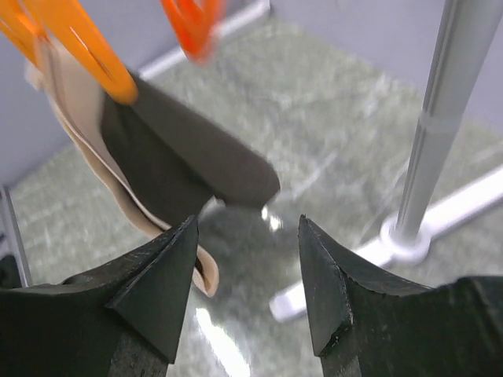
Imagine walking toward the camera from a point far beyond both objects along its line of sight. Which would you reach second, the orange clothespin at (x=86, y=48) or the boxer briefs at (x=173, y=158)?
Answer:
the orange clothespin
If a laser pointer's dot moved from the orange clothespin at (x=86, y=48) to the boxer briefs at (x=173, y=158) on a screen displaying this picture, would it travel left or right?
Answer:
right
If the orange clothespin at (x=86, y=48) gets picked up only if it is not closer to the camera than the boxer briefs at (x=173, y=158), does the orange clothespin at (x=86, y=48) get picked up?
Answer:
no
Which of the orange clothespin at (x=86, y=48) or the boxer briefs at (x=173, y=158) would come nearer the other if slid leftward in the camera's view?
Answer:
the boxer briefs
